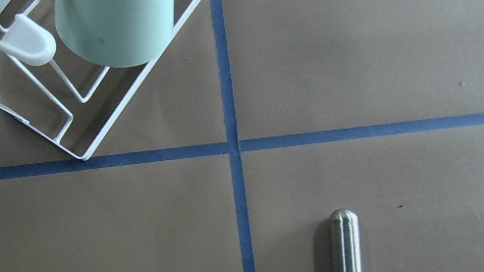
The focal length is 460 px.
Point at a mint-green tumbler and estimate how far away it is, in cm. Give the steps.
Location: (113, 7)
Edge pixels: (55, 12), (173, 12)
Apparent size = 173 − 55 = 118 px
True size ≈ 7.0 cm
Depth = focal length × true size / apparent size = 460 × 7.0 / 118 = 27.3 cm
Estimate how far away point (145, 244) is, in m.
0.374
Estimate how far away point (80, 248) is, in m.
0.370
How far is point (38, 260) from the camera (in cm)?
36.7
